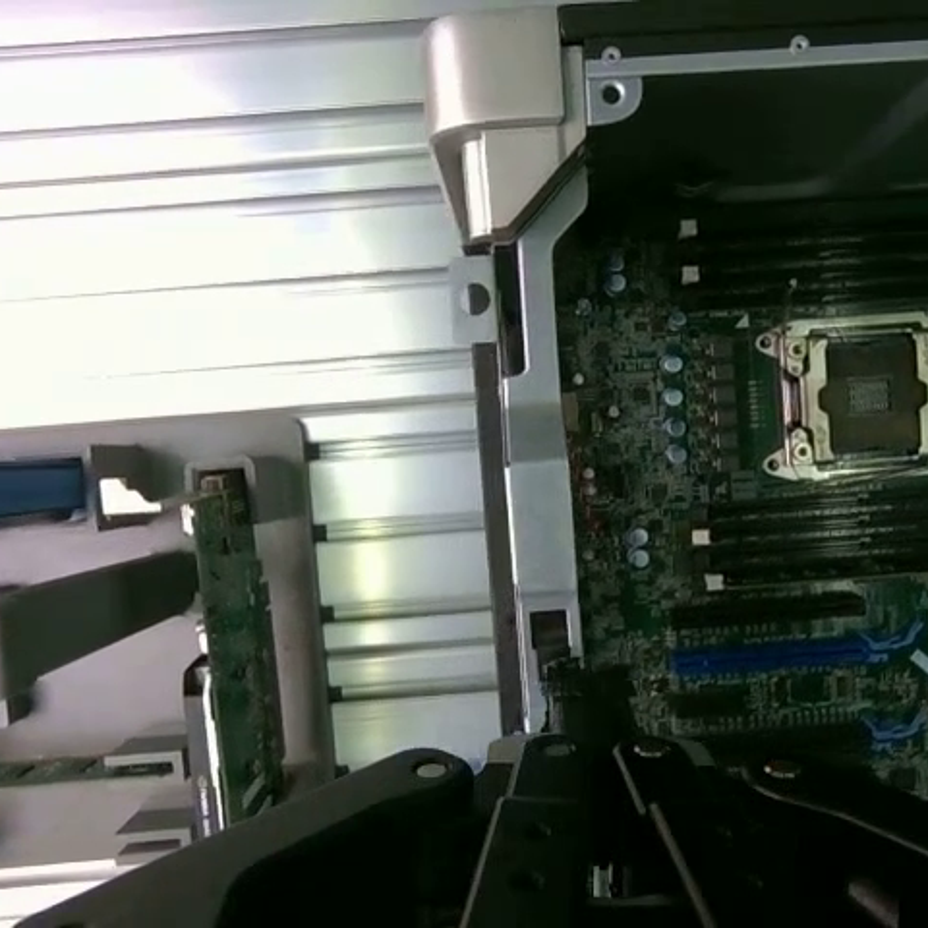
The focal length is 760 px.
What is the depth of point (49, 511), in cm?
30.6
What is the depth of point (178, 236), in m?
0.363
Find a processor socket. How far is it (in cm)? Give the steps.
Position in the image: (870, 381)
Endpoints: (863, 316), (873, 474)
Size in pixels = √((873 - 863)² + (474 - 316)²) = 158 px
Physical size ≈ 7.3 cm
Depth = focal length × physical size / size in pixels = 760 × 7.3 / 158 = 35.1 cm
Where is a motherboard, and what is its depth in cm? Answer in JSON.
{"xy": [867, 443], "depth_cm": 35.0}
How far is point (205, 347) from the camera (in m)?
0.365
